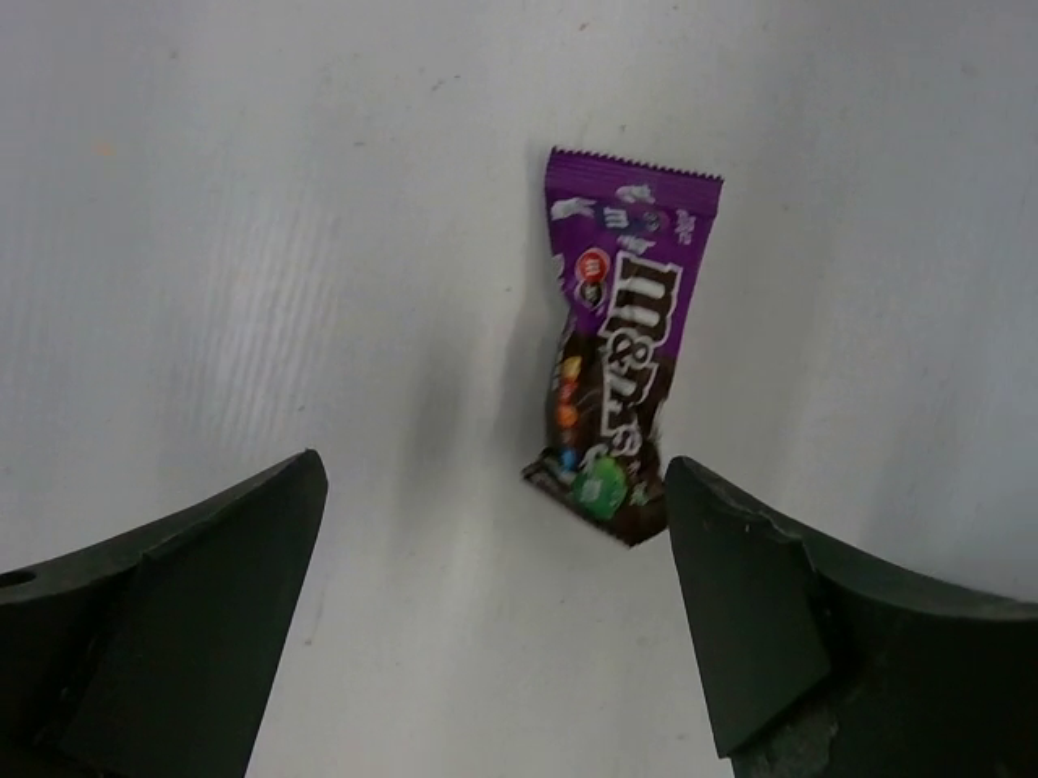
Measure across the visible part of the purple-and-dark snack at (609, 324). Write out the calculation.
Actual size ≈ 12.0 cm
Edges: (579, 514), (636, 164)
Apparent size = √((636 − 579)² + (514 − 164)²) = 355 px
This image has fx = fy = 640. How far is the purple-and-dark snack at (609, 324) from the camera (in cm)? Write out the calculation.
Distance = focal length × actual size ÷ apparent size = 640 × 12.0 ÷ 355 = 21.6 cm
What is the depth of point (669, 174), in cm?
21.7
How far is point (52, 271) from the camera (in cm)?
21.3
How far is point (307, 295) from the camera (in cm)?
22.4
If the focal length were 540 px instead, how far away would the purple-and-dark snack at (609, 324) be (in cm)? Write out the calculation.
Distance = focal length × actual size ÷ apparent size = 540 × 12.0 ÷ 355 = 18.3 cm
